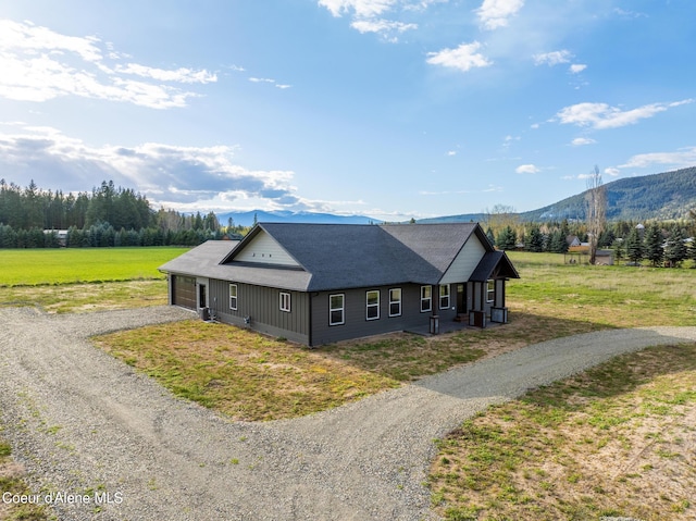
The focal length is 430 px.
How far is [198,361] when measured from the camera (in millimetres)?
15844

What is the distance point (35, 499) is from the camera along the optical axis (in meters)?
7.35

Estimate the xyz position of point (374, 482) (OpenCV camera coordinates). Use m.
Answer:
(0.49, 4.11, 7.91)

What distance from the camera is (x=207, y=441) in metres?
9.54

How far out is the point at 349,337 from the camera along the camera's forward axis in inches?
760

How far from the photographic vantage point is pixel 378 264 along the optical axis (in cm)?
2131

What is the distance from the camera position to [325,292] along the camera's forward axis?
1845 cm

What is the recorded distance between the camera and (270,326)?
20312mm

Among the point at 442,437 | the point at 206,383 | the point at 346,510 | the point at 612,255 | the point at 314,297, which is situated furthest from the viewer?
the point at 612,255

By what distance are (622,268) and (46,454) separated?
64.4 m

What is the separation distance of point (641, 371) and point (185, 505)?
15060 millimetres

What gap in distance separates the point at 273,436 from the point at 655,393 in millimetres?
11162

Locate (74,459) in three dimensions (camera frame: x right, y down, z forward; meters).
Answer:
(-5.54, 4.03, 8.66)

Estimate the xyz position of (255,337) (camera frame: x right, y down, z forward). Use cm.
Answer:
(-429, 356, 1973)

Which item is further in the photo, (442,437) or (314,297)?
(314,297)

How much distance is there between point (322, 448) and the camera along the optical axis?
30.1ft

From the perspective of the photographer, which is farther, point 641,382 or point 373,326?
point 373,326

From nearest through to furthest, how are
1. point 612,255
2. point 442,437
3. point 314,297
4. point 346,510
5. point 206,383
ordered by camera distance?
point 346,510, point 442,437, point 206,383, point 314,297, point 612,255

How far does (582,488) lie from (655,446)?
2863 millimetres

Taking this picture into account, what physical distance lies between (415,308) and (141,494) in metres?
16.1

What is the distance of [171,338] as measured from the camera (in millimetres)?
19422

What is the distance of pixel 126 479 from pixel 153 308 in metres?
21.2

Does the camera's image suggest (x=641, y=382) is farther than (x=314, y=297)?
No
